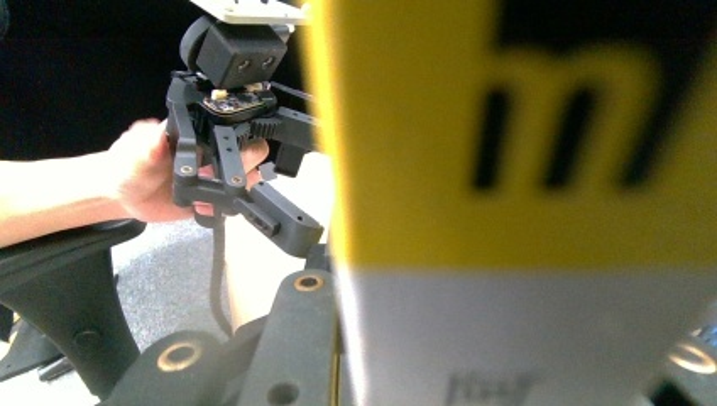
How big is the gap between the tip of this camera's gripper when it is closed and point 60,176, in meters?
0.311

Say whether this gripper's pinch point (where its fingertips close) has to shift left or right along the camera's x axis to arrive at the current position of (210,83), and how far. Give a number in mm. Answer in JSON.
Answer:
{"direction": "left", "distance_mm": 93}

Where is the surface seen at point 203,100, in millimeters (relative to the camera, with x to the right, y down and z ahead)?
(-85, -57, 202)

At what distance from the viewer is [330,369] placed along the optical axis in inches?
2.37

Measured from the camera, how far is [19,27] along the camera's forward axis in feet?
2.819

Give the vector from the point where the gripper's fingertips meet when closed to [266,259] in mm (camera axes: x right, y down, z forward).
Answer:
(-99, 47, 250)

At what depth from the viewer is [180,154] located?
17.3 centimetres

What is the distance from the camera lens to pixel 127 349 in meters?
0.440

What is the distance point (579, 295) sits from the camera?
0.047m

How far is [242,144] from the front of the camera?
21.5 cm

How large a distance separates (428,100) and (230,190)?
15.0cm

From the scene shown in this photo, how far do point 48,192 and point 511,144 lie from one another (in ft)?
1.214

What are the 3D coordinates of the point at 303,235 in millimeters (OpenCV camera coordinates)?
(-24, 15, 167)

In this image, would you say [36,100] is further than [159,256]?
No

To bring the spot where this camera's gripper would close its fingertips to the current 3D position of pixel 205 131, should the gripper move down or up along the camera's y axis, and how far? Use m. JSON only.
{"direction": "up", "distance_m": 0.049}

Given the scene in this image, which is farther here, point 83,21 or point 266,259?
point 83,21

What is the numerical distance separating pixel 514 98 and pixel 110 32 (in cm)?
109.1

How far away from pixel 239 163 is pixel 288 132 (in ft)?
0.201

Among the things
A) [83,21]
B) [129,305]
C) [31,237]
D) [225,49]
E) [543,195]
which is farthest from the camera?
[129,305]

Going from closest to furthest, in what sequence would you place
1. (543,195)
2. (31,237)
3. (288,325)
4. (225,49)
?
(543,195) → (288,325) → (225,49) → (31,237)

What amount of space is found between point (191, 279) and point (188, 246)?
203 mm

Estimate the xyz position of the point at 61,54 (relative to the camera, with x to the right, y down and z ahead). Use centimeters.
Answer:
(-72.3, -36.4, 89.1)

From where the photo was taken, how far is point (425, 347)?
0.055 metres

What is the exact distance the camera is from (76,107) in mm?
962

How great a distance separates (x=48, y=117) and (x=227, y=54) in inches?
43.80

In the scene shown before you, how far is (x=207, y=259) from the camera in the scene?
1.412m

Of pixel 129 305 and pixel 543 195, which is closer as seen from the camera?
pixel 543 195
